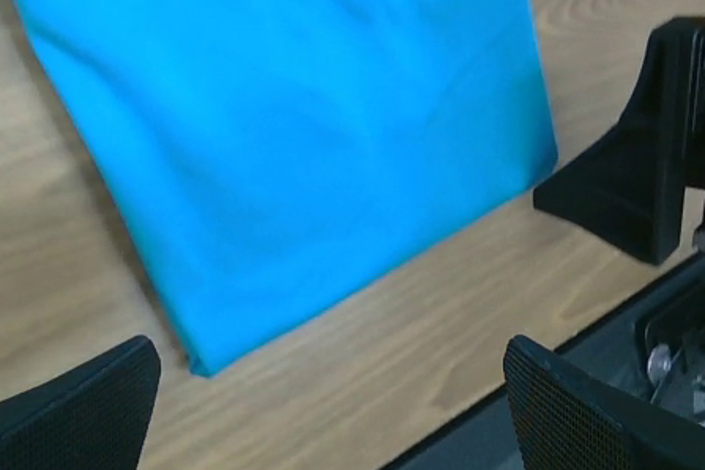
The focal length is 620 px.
The cloth located at 294,73, left or right of the fingertips, and how much? Answer in a sentence. -> I need to move sideways to line up with the cloth located at 294,73, and the move is 1.7 centimetres to the left.
How far is the cloth located at 294,73 beyond where the jaws currently end, along the gripper axis? Answer in a sentence. -> Measured along the approach axis, the fingertips are short of the cloth located at 294,73 by 14.2 centimetres.
